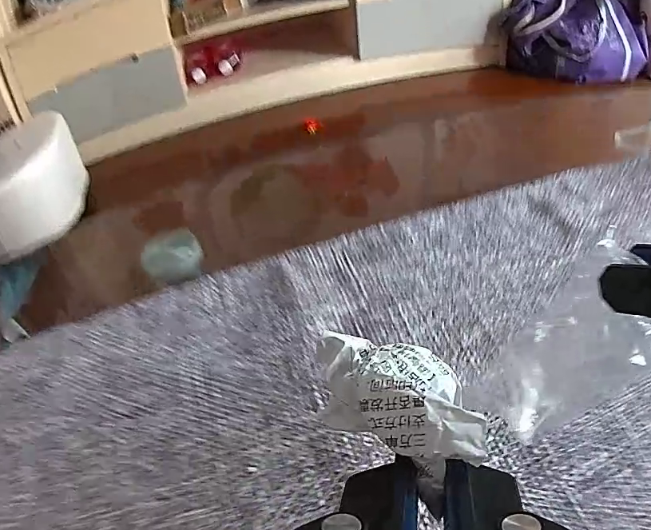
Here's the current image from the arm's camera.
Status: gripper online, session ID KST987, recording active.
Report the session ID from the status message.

Session ID KST987

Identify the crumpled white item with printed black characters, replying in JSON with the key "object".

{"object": "crumpled paper receipt"}

i need the depth for the grey woven cloth @ 111,447
[inches] Return JSON.

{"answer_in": 8.9}

Estimate depth: the spot at pixel 502,292. [inches] Return JSON.

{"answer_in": 10.1}

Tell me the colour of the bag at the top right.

The bag at the top right is purple.

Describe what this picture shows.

A gripper holds a piece of crumpled printed paper over a grey fabric surface, with clear plastic nearby and a shiny brown floor, a low cabinet and a bag in the background.

